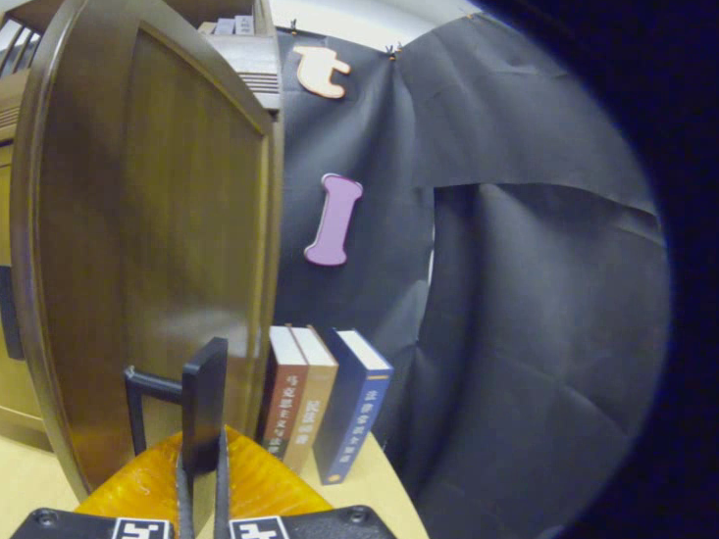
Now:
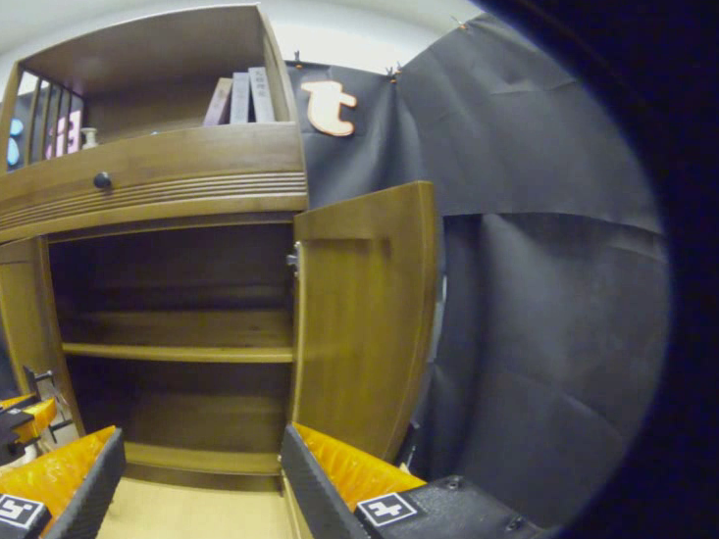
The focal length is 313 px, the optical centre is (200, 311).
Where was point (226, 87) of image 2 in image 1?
[208, 29]
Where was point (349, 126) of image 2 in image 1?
[340, 90]
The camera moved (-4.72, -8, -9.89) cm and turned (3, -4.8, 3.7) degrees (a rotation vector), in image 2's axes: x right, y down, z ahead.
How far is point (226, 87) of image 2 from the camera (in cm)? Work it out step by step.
Match in image 1: (208, 29)
Lens distortion: too large to triangulate
Depth ≈ 49.9 cm
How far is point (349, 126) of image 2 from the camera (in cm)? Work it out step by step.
Match in image 1: (340, 90)
Lens distortion: too large to triangulate
Depth ≈ 72.9 cm
